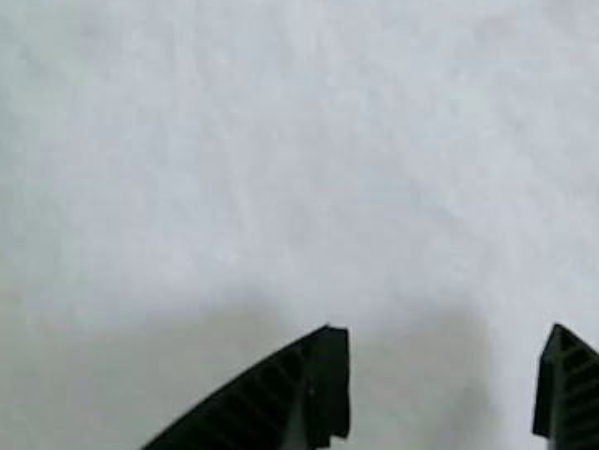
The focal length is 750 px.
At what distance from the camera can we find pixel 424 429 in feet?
0.44

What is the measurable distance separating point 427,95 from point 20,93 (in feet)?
0.27

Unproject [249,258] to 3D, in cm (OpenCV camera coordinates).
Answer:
(-1.0, 0.7, 14.5)

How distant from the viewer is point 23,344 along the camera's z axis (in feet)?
0.49

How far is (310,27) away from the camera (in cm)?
15.1

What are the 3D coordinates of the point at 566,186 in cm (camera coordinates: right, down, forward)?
(5.0, -0.7, 13.7)

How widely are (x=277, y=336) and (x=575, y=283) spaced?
0.06 metres

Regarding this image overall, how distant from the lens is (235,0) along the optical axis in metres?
0.15

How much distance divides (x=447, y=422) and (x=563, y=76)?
0.07 metres

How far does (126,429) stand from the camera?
0.470 feet

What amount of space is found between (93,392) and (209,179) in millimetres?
46

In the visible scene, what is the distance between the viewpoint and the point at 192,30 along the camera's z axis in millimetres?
155

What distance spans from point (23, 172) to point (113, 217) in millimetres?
21

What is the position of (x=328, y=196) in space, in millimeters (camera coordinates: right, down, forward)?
(6, -6, 145)

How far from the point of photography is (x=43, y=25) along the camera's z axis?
161 millimetres

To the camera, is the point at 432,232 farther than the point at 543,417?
Yes

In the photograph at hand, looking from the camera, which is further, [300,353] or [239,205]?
[239,205]

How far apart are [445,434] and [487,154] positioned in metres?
0.05

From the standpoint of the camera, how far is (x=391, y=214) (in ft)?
0.47

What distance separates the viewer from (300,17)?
0.15 meters

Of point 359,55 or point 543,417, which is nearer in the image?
point 543,417
